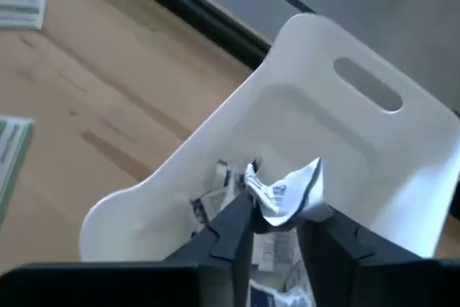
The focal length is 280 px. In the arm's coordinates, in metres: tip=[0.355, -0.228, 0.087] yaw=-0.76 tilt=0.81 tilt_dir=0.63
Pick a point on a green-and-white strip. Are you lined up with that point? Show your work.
Green-and-white strip: at (2, 132)
Going straight down, the gripper lands at: (278, 201)
Gap right in the picture ~ -0.166 m
Gap up in the picture ~ 0.062 m
Picture right, in the arm's axes = (cos(yaw), sin(yaw)) = (cos(-0.76), sin(-0.76)) = (0.725, -0.689)
Picture up, in the arm's axes = (-sin(yaw), cos(yaw)) = (0.689, 0.725)
Move = gap right * picture right + gap up * picture up = -0.166 * (0.725, -0.689) + 0.062 * (0.689, 0.725) = (-0.078, 0.159) m
New position = tip + move = (0.355, -0.228) + (-0.078, 0.159) = (0.277, -0.069) m
Length of the move = sqrt((-0.078)**2 + 0.159**2) = 0.177 m
Lined up (within 0.02 m)? 0.177 >= 0.02, so no
